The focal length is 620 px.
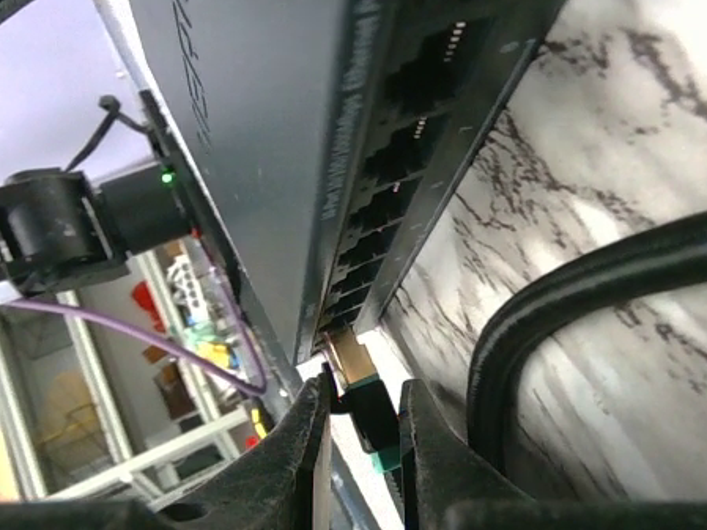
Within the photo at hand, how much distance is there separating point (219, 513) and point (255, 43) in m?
0.053

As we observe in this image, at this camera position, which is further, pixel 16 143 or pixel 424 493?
pixel 16 143

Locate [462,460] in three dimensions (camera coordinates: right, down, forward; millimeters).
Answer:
(16, 29, 89)

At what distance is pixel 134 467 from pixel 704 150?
2267 millimetres

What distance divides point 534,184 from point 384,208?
0.022 m

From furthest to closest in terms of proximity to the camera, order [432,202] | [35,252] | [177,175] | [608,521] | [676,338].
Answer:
[177,175]
[35,252]
[432,202]
[676,338]
[608,521]

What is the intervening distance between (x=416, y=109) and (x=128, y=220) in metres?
0.466

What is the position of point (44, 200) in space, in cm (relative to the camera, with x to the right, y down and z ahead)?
(-22.1, -4.6, 46.4)

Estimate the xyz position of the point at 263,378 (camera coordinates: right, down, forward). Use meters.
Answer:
(-0.080, 0.103, 0.558)

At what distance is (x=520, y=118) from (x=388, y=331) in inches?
3.67

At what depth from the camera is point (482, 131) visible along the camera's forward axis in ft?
0.252

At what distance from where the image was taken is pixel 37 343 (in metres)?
2.535

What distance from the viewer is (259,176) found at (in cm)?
9.9

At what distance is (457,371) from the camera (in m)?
0.124

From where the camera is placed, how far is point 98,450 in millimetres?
2311

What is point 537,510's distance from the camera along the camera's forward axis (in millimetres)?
31

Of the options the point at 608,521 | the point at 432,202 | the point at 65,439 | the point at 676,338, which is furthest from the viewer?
the point at 65,439

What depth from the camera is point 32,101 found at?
717mm

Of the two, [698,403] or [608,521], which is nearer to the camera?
[608,521]

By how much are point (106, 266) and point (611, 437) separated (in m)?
0.463

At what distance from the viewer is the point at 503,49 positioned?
61 millimetres

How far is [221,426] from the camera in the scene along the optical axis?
2.151 m
